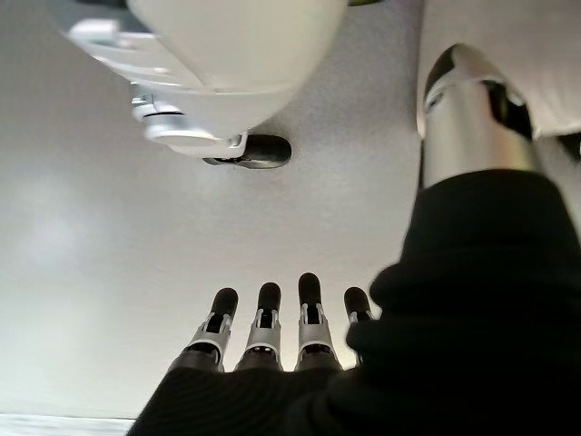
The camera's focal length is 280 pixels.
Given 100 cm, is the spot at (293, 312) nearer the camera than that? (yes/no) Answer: Yes
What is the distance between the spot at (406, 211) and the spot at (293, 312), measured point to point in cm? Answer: Around 30.8 cm.
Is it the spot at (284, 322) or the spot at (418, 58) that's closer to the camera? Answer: The spot at (418, 58).
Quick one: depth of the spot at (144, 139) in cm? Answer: Somewhere near 54.6 cm.
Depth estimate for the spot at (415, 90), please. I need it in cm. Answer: The spot at (415, 90) sits about 49.9 cm away.
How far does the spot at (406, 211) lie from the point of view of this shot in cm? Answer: 54.1 cm.
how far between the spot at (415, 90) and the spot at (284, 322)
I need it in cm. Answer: Looks like 51.9 cm.
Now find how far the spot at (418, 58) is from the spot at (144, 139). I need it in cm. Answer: Close to 52.2 cm.
